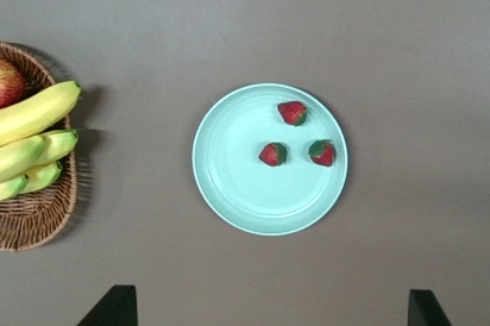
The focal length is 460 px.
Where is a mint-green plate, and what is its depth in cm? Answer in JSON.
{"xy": [268, 201], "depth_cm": 61.5}
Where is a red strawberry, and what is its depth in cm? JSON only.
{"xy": [291, 110], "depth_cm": 57.5}
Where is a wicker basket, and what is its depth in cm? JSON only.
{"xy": [19, 223], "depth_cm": 62.9}
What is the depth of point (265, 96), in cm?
58.7
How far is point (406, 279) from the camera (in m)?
0.631
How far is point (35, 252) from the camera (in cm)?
64.8
